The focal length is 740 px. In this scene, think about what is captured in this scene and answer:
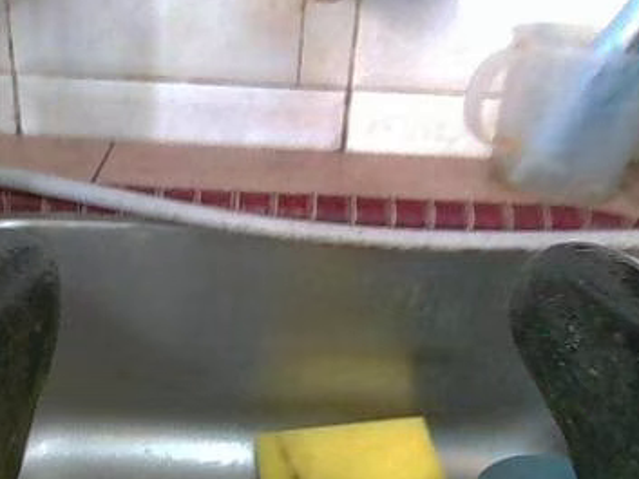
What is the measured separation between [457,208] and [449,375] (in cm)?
8.8

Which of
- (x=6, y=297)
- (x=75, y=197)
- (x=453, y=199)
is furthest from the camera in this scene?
(x=453, y=199)

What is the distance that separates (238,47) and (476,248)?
16.7 centimetres

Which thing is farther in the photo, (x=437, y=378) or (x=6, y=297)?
(x=437, y=378)

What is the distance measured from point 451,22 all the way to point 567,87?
0.253ft

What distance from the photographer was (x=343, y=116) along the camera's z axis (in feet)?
1.372

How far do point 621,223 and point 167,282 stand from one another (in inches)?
8.81

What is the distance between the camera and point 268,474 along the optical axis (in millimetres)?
374

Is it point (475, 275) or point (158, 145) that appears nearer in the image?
point (475, 275)

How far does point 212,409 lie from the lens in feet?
1.285

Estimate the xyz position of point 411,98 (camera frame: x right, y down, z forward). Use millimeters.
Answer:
(51, -80, 417)

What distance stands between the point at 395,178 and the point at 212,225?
0.365 feet

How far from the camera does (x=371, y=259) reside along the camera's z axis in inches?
13.91

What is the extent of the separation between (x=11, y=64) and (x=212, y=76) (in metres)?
0.113

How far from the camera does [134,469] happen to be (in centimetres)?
37.9

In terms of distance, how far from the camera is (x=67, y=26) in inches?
15.00

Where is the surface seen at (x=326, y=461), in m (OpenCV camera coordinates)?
(0.003, 0.114, 0.378)

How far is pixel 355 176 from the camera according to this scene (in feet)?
1.305

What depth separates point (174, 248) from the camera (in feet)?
1.134

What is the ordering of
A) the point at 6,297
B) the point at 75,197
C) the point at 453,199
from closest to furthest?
the point at 6,297 < the point at 75,197 < the point at 453,199

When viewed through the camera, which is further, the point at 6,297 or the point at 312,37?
the point at 312,37

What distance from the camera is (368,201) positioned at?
1.204 feet

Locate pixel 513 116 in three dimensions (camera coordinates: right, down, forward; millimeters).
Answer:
(97, -62, 379)
